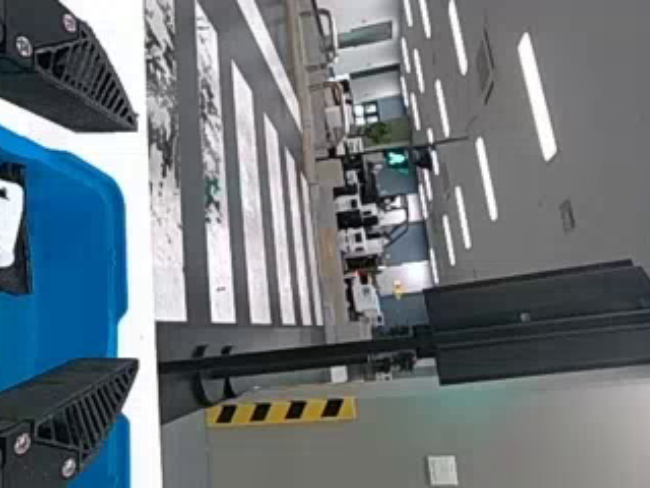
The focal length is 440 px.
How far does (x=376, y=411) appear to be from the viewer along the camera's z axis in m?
2.13

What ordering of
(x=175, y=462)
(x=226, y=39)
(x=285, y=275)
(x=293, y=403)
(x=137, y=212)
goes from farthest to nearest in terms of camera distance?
1. (x=285, y=275)
2. (x=226, y=39)
3. (x=293, y=403)
4. (x=175, y=462)
5. (x=137, y=212)

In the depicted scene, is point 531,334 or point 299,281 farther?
point 299,281

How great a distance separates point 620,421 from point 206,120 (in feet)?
9.06

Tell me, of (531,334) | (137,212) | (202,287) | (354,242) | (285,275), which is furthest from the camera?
(354,242)

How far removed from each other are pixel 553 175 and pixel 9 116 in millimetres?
4424

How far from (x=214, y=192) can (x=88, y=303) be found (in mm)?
2649

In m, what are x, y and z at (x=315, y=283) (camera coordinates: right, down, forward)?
(-0.138, 0.548, 6.131)

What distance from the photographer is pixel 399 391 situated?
225.2 centimetres

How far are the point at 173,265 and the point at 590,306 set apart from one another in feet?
5.85

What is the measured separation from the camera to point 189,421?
2.10m

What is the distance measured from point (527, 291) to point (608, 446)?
3.038 ft

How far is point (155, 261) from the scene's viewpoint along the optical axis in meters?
2.02

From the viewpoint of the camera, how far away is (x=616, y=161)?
125.81 inches

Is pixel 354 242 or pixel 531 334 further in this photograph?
pixel 354 242

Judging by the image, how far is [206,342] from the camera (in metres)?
2.44

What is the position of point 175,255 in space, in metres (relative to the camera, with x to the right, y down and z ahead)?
(-0.775, 0.058, 2.235)

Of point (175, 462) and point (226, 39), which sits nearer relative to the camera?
point (175, 462)

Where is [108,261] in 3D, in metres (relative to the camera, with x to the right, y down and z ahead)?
(-0.186, 0.015, 0.365)

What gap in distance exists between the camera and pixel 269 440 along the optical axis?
7.216ft

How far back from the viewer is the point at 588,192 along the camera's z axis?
3.58 m

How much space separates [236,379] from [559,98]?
346.0 centimetres

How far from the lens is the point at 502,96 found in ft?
16.18
